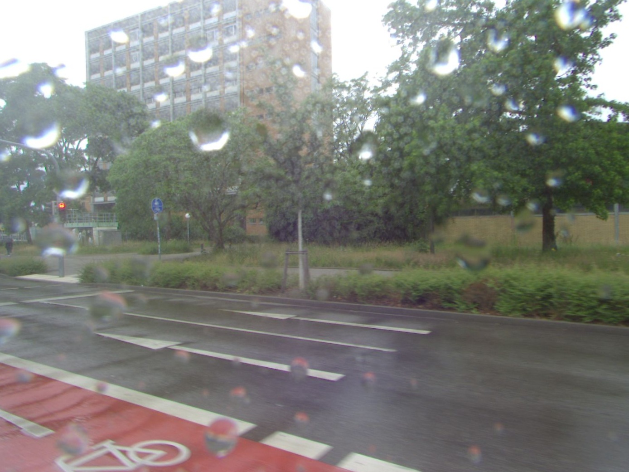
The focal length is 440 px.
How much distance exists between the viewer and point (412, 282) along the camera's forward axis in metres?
9.65

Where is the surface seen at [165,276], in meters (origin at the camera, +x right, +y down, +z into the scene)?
(-4.70, 1.23, 14.03)

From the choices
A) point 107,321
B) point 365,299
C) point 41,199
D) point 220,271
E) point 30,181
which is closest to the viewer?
point 107,321

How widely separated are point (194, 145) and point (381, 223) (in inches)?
516

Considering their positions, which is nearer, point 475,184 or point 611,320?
point 611,320

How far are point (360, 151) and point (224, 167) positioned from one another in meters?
26.1

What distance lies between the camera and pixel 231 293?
12.4 m

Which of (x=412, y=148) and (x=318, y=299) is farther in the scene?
(x=412, y=148)

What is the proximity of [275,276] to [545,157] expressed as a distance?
10.7 m

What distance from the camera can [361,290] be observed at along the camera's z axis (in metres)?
10.5

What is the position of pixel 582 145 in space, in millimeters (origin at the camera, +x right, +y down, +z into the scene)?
(9260, -2994, 15473)

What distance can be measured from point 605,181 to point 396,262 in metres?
7.61

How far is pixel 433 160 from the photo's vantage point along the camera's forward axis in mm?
13805

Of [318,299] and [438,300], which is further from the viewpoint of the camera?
[318,299]

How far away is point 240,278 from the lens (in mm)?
13162

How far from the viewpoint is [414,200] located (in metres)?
18.1

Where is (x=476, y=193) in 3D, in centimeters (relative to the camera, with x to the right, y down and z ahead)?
(590, -148, 1622)

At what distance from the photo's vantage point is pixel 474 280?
355 inches

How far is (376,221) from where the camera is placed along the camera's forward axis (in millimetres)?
29469

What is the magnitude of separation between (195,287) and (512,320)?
29.6 ft

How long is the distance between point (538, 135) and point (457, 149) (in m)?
3.87

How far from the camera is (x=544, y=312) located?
8.37m

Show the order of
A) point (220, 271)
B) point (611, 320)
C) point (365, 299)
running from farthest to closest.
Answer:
point (220, 271) → point (365, 299) → point (611, 320)
